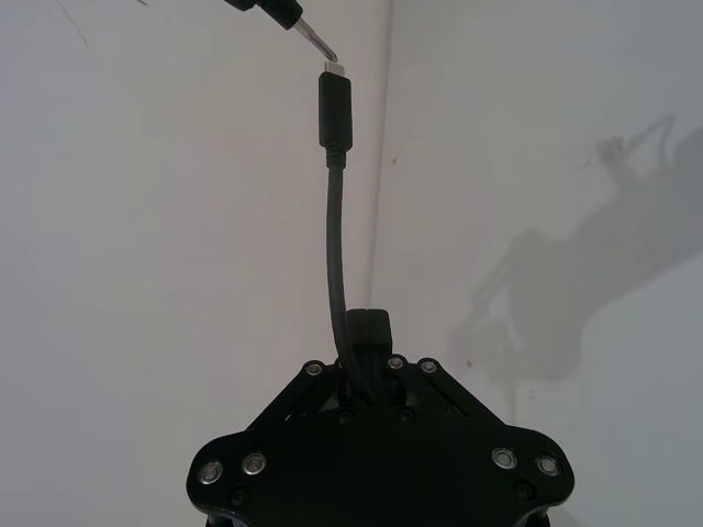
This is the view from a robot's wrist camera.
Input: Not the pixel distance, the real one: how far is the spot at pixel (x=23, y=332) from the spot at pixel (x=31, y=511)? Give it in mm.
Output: 145
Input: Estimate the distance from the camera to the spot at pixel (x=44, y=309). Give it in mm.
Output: 376
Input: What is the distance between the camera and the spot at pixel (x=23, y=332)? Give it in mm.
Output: 373
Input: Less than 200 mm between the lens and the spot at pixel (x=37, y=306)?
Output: No.
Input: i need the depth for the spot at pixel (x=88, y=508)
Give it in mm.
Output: 360
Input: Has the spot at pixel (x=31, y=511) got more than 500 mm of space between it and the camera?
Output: No.
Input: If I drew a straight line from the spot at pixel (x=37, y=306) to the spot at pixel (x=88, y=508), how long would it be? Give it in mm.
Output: 178
